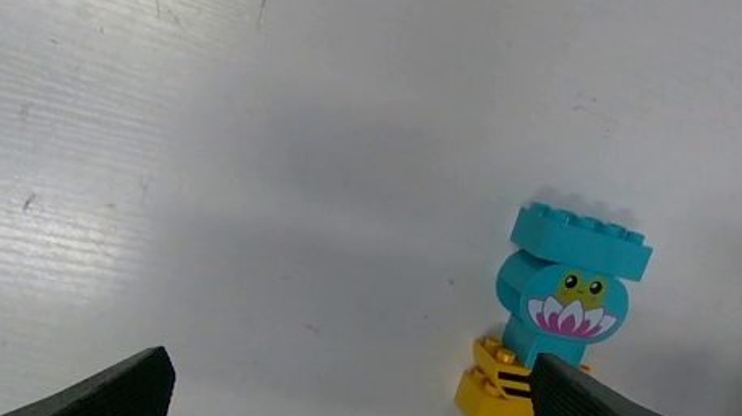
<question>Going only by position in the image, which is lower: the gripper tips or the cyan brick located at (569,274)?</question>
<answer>The gripper tips are lower in the image.</answer>
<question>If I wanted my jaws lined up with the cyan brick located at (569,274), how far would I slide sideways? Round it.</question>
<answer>Roughly 0.10 metres to the right.</answer>
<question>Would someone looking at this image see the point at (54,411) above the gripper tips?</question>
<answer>No.</answer>
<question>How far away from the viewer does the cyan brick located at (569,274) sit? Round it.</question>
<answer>Somewhere near 0.31 metres.</answer>
